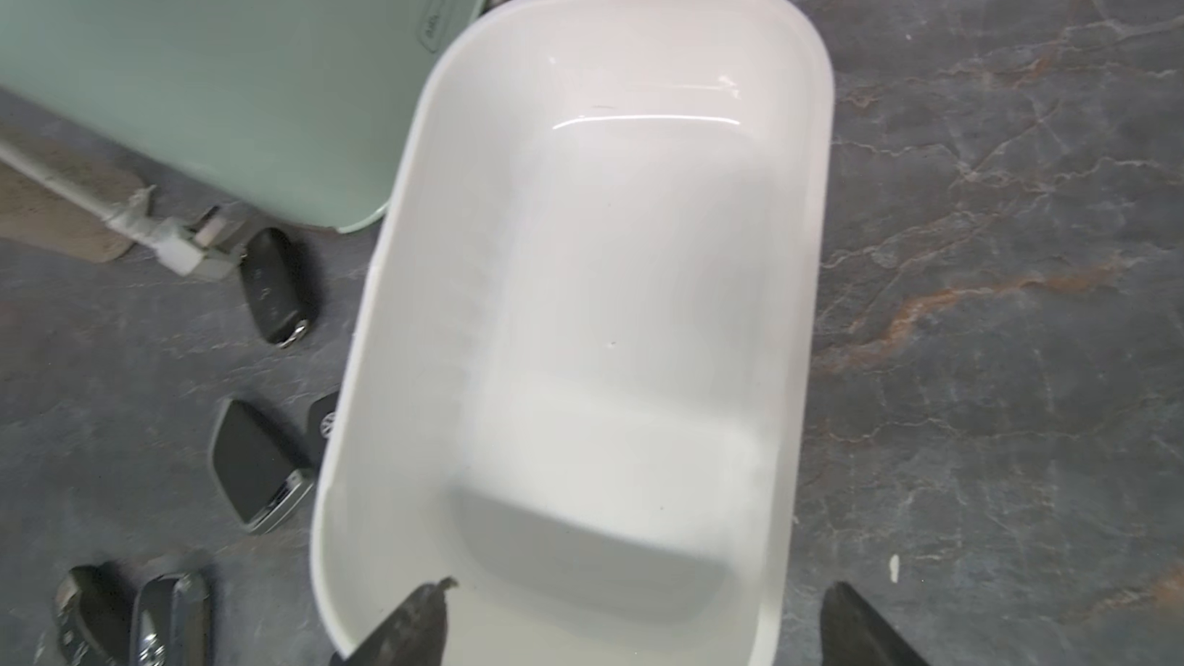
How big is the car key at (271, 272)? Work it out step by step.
Physical span ≈ 6.7 cm
Endpoints: (259, 232), (294, 342)
Apparent span = √((294 − 259)² + (342 − 232)²) = 115 px
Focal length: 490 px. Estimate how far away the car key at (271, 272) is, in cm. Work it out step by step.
Depth = focal length × physical span ÷ apparent span = 490 × 6.7 ÷ 115 = 28.5 cm
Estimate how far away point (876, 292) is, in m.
0.205
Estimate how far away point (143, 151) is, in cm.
20.4
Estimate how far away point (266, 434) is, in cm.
26.0
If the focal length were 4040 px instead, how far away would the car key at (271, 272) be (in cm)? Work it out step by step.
Depth = focal length × physical span ÷ apparent span = 4040 × 6.7 ÷ 115 = 235.4 cm
